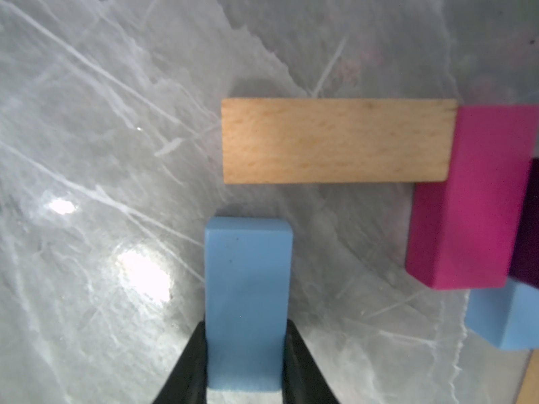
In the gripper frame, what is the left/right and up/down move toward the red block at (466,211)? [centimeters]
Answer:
Move 7.5 cm to the right and 5.1 cm up.
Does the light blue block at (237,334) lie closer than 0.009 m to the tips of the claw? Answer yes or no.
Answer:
no
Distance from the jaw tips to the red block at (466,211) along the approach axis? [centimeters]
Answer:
About 0.6 cm along the axis.
